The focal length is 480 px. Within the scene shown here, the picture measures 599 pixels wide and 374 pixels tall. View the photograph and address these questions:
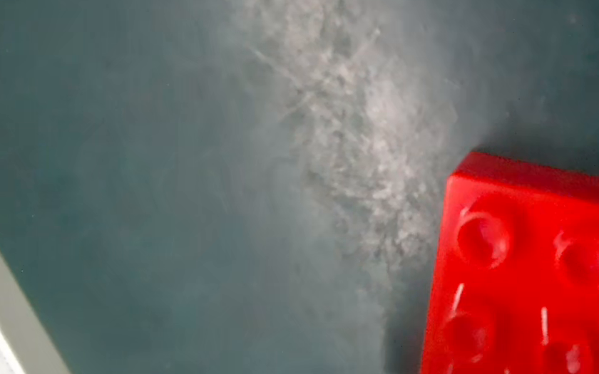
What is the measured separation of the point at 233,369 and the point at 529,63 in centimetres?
10.1

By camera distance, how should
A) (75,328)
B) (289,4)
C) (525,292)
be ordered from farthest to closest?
(75,328), (289,4), (525,292)

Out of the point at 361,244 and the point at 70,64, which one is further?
the point at 70,64

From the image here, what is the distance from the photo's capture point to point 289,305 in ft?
0.402

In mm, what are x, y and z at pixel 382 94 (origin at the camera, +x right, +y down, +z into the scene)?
(18, -18, 100)

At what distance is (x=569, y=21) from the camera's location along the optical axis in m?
0.080

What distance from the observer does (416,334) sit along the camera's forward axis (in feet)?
0.358

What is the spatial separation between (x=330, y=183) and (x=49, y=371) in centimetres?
10.0

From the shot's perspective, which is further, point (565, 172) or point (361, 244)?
point (361, 244)

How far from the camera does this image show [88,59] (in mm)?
131

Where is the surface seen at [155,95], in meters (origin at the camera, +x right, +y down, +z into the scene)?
(-0.030, -0.020, 0.125)

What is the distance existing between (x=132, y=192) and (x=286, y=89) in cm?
4.8

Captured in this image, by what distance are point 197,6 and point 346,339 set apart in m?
0.078

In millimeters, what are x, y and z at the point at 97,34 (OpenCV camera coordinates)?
(-43, -32, 128)

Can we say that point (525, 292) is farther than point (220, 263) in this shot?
No

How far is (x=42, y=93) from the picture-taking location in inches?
5.47

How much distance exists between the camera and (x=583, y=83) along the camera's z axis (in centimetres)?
8.1

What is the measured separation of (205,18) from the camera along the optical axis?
11.5 cm

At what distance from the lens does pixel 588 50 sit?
0.080 metres

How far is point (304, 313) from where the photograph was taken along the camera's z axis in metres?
0.121

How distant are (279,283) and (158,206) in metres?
0.034

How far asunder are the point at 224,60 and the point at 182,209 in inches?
1.40

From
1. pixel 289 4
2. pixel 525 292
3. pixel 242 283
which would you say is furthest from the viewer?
pixel 242 283
